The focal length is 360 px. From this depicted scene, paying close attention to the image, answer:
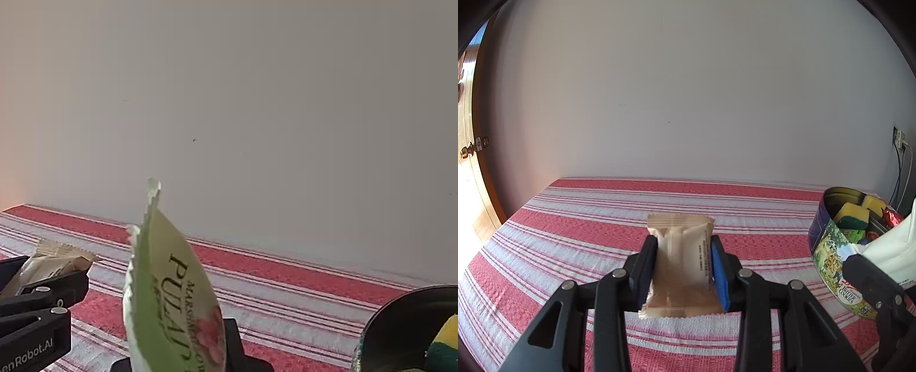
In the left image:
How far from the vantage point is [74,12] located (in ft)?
1.635

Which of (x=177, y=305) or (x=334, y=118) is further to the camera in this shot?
(x=334, y=118)

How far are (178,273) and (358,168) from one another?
0.374 metres

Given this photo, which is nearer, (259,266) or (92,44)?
(259,266)

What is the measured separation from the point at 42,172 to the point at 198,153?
30.4 cm

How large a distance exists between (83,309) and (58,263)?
115 millimetres

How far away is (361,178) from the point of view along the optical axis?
416 millimetres

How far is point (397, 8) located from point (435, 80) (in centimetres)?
9.1

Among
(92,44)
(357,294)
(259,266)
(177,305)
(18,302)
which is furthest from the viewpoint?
(92,44)

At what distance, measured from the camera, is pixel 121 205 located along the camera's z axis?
0.540 metres

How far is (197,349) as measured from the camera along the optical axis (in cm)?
7.2

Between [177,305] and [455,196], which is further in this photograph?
[455,196]

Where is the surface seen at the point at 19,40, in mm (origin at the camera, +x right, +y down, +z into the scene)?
(-363, -279, 547)

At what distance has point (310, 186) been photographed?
17.30 inches

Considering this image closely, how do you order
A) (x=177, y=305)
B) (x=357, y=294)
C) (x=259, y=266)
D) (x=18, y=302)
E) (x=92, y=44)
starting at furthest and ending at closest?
(x=92, y=44)
(x=259, y=266)
(x=357, y=294)
(x=18, y=302)
(x=177, y=305)

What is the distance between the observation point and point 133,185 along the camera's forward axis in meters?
0.526

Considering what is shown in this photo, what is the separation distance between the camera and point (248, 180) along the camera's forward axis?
0.465 metres

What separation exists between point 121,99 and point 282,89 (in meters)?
0.230

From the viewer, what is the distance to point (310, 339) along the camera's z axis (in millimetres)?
276

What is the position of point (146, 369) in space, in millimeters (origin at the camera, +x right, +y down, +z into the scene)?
(-15, 34, 60)

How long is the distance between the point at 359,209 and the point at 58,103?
1.569 feet

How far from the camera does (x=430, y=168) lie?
384 mm

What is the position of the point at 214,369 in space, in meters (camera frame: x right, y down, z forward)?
(-0.002, 0.039, 0.072)
